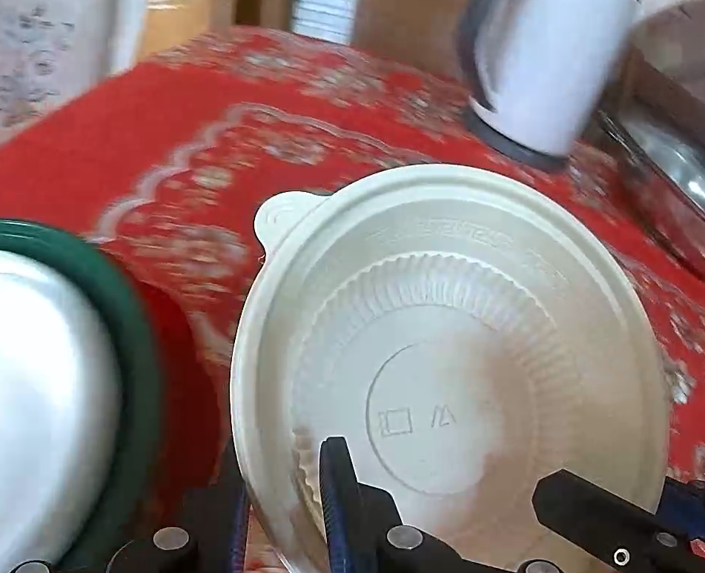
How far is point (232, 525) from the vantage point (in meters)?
0.077

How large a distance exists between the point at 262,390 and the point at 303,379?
0.023 metres

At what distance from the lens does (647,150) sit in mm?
487

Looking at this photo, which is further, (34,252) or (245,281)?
(245,281)

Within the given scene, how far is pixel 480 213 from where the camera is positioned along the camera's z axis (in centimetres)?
15.6

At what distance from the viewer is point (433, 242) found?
0.159 meters

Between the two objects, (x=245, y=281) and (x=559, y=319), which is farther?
(x=245, y=281)

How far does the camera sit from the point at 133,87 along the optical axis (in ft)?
1.342

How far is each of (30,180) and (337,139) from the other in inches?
10.20

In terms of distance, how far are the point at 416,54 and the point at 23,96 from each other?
77.5 centimetres

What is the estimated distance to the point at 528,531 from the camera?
0.433 ft

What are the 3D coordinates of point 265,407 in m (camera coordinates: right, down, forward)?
(-0.022, 0.030, 0.110)

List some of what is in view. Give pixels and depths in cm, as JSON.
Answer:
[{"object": "red desk", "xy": [363, 104], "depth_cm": 46.2}]

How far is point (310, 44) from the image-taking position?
1.923ft

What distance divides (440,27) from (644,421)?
955mm

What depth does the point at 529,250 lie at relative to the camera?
0.526 ft

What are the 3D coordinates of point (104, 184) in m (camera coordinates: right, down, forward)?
(-0.175, -0.079, 0.291)

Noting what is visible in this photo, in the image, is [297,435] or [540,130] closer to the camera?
[297,435]
